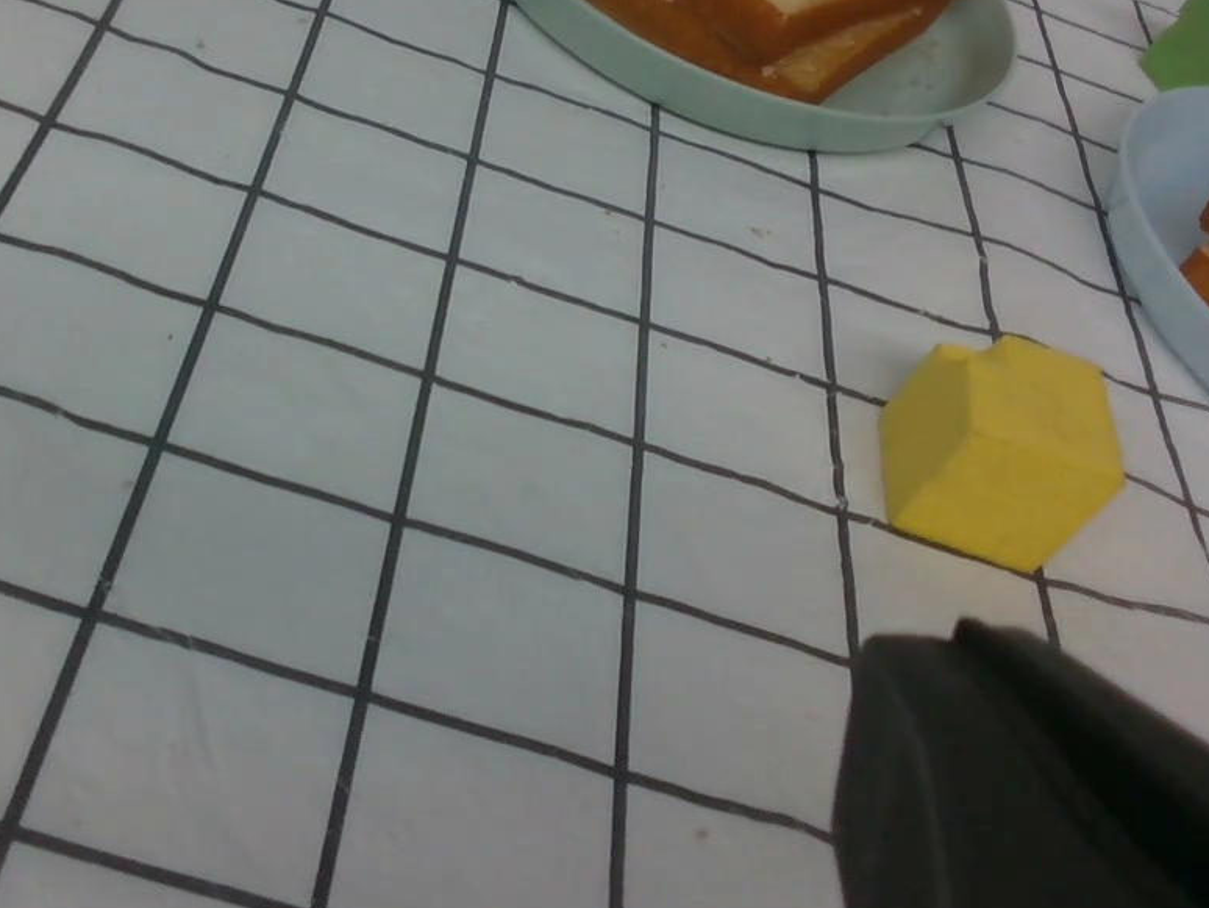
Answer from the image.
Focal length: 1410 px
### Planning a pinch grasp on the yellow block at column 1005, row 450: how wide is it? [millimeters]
52 mm.

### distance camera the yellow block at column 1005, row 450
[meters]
0.289 m.

